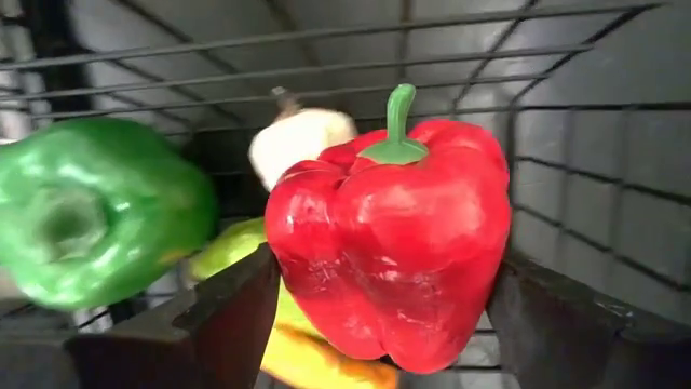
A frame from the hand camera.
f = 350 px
Q: Suppose a toy car drives from the green pepper at [87, 205] straight to the photo's right side. Does it have to cross the middle of the photo?
A: yes
Q: Suppose a calibration error shifted a marker from the red pepper at [390, 238] to the green pepper at [87, 205]. In which direction is the shift, right or left?
A: left
Q: Does the green pepper at [87, 205] fail to be nearer the lens than the red pepper at [390, 238]?
A: yes
Q: Of the garlic at [297, 136] and the red pepper at [390, 238], is the garlic at [297, 136] the one that isn't nearer the camera?
A: yes
